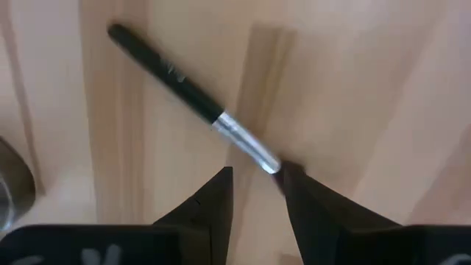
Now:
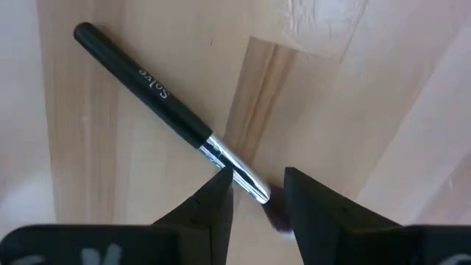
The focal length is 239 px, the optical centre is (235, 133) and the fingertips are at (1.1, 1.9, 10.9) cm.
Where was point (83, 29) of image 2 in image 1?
[116, 29]
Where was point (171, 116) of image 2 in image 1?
[189, 97]
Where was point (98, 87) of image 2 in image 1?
[127, 79]
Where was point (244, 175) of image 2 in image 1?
[256, 148]
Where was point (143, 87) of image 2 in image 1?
[165, 74]
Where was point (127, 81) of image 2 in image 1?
[152, 69]
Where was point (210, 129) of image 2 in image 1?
[222, 107]
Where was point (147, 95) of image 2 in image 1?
[166, 82]
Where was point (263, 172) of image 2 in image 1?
[274, 148]
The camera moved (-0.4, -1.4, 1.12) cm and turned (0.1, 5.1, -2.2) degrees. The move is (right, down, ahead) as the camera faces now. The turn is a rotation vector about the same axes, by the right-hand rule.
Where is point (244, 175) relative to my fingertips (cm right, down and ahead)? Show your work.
In image 1: (256, 148)
Lens distortion: small
Without the rotation = (256, 148) rotated by (-0.1, -5.1, 2.2) degrees = (234, 149)
Disparity in y = 149 - 175 = -26 px
Pixels from centre = 149 - 133 = 16 px
Depth = (focal length * move down - pixels from centre * move ahead) / disparity = (239 * (-1.4) - 16 * 1.12) / (-26) = (-334.6 - 17.92) / (-26) = -352.52 / (-26) = 13.6 cm
Right of the camera = (x - centre x) * depth / focal length = (244 - 235) * 13.6 / 239 = 0.5 cm
Down from the camera = (y - centre y) * depth / focal length = (175 - 133) * 13.6 / 239 = 2.4 cm
From the fingertips = (right, down, depth) - fingertips = (0.5, 2.4, 13.6) - (1.1, 1.9, 10.9) = (-0.6, 0.5, 2.7) cm
Between the fingers? no
